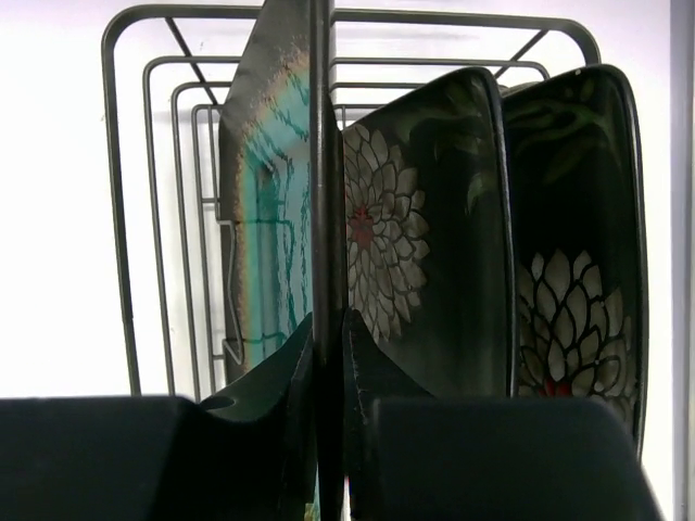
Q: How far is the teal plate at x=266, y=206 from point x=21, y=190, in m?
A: approximately 0.178 m
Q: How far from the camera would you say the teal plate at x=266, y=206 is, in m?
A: approximately 0.245 m
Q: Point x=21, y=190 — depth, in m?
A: approximately 0.285 m
